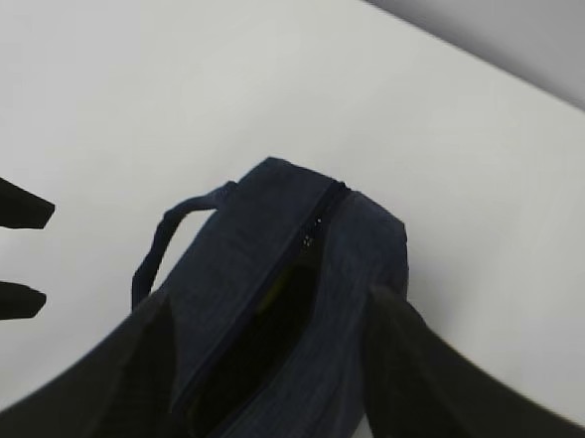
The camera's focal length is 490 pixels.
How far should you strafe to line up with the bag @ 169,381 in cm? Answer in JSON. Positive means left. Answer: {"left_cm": 2.2}
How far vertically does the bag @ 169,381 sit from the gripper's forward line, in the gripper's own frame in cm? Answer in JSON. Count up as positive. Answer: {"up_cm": -0.7}
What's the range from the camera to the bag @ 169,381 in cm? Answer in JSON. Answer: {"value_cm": 11.2}
